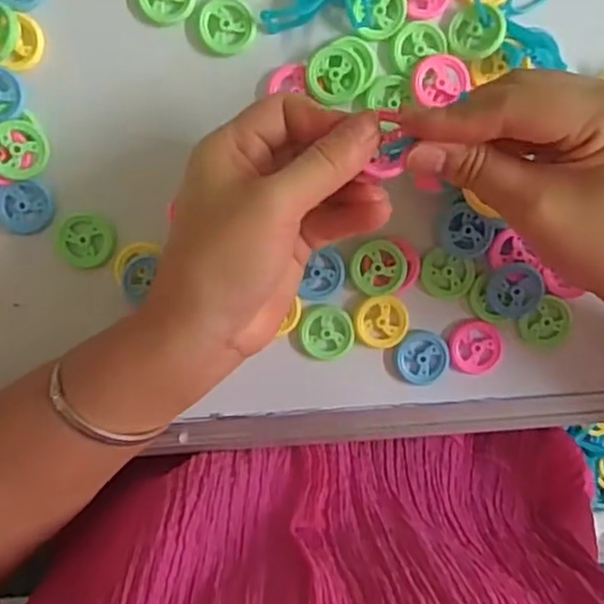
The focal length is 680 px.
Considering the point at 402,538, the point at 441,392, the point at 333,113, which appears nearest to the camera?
the point at 333,113

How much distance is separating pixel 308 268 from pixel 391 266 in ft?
0.145

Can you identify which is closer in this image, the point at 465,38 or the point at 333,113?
the point at 333,113

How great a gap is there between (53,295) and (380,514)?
0.689 feet

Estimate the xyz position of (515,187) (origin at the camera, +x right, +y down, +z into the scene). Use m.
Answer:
(0.085, -0.045, 0.267)

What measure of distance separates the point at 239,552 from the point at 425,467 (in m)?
0.132

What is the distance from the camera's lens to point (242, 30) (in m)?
0.348

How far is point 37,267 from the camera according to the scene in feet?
1.193

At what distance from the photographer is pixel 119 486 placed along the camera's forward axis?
0.379m

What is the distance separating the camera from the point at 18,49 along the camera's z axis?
0.343 metres

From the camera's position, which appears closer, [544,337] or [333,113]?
[333,113]

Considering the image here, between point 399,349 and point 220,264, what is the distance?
0.140 meters

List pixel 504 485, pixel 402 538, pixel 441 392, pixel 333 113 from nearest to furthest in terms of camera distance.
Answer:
pixel 333 113 → pixel 402 538 → pixel 441 392 → pixel 504 485

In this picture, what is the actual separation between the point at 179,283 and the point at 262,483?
0.459 feet

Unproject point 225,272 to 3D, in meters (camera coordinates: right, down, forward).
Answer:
(-0.030, -0.012, 0.268)

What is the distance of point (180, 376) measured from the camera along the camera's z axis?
29.4 centimetres

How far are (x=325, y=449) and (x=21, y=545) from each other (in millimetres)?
162

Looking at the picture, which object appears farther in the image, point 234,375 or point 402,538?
point 234,375

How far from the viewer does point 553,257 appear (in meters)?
0.272

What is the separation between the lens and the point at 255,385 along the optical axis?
14.84 inches

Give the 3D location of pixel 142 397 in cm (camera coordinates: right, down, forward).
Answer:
(-6.8, 4.1, 29.3)

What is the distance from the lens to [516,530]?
0.401 metres

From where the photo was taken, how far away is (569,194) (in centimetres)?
26.0
